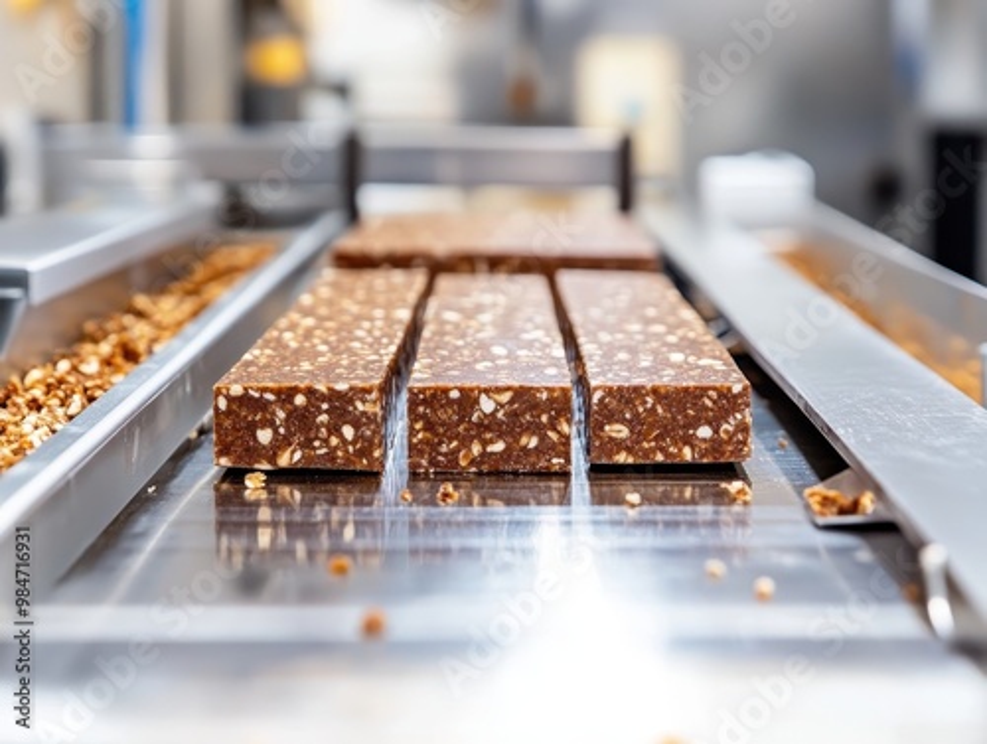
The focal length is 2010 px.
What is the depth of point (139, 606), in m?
0.377
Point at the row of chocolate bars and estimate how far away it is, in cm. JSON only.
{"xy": [486, 356], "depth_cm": 45.7}
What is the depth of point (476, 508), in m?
0.418
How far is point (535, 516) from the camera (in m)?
0.414
